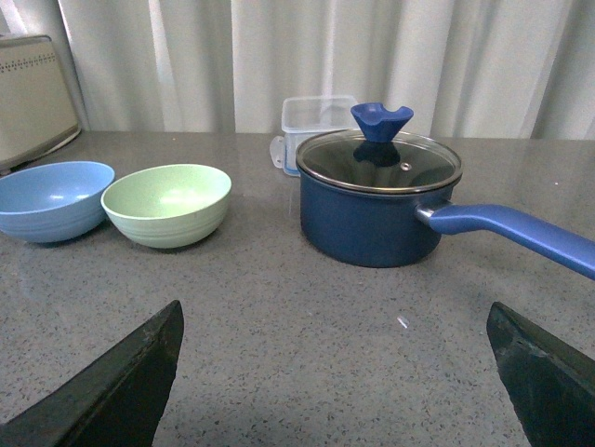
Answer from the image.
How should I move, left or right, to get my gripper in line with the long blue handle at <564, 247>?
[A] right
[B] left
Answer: [A]
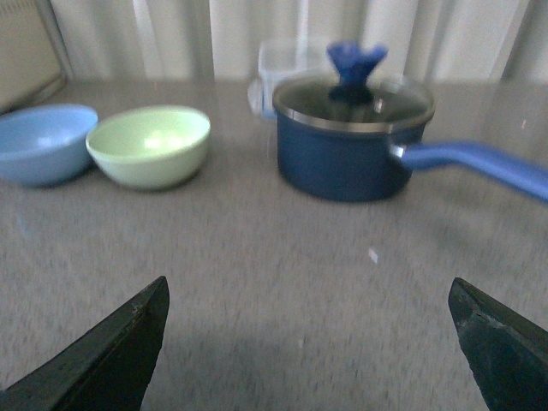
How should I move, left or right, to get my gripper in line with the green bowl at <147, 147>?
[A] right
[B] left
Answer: [B]
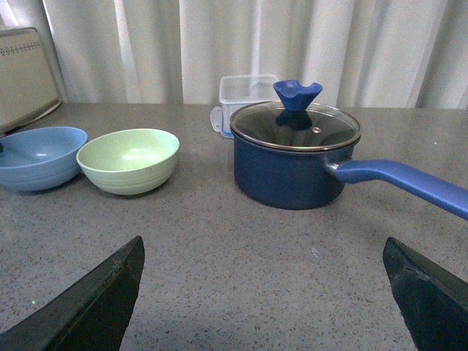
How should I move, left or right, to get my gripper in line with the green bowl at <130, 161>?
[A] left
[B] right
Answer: [A]
